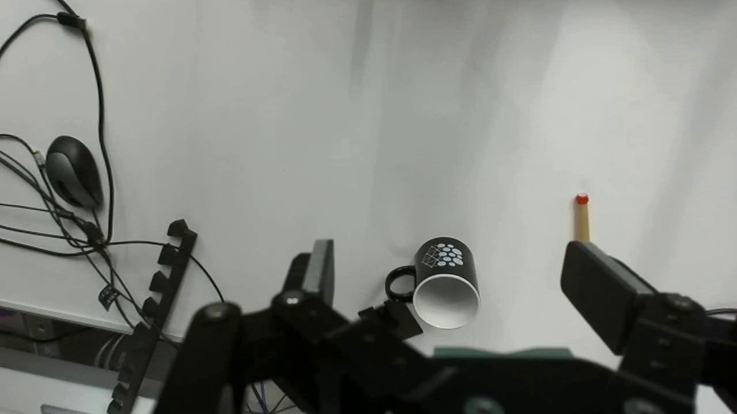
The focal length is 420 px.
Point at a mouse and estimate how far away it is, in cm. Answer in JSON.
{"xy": [73, 172], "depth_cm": 62.5}
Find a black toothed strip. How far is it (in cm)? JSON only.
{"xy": [164, 293], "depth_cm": 72.4}
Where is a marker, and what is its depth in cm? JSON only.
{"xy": [583, 221], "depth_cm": 55.9}
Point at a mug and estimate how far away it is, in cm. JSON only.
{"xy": [446, 259], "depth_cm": 55.0}
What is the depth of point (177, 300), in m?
0.742
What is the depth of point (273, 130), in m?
0.588
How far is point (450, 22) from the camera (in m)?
0.500
